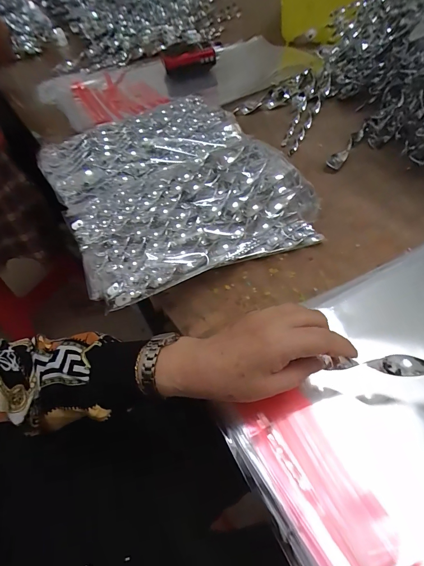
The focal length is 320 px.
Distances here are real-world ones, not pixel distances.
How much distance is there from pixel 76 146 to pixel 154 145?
0.113 metres

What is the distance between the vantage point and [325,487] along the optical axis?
279mm

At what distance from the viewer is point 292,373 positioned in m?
0.261

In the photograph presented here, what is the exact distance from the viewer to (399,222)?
17.24 inches

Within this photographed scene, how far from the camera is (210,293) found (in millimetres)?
397

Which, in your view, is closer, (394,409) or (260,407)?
(394,409)

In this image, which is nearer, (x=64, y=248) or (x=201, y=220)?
(x=201, y=220)

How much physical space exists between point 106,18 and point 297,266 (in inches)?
30.07

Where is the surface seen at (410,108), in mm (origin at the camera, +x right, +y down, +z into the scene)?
(321, -282, 515)

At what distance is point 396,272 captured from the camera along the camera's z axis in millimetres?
381

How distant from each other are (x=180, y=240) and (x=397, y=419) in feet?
0.941

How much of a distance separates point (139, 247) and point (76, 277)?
0.670 metres

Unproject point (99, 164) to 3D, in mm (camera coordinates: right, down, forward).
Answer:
(-164, -173, 465)

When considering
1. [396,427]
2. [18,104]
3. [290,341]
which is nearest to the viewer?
[290,341]

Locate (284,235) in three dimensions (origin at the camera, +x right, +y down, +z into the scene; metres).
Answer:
(0.096, -0.063, 0.423)

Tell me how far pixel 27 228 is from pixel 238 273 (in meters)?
0.658

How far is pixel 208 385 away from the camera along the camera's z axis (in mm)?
259

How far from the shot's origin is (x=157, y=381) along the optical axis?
0.273 m

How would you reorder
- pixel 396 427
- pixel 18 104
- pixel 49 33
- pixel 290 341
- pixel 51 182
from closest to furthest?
1. pixel 290 341
2. pixel 396 427
3. pixel 51 182
4. pixel 18 104
5. pixel 49 33

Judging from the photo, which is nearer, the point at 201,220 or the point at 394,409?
the point at 394,409

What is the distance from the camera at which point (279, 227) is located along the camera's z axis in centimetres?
41.6

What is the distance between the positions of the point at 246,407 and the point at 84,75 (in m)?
0.850

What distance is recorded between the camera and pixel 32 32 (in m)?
0.829
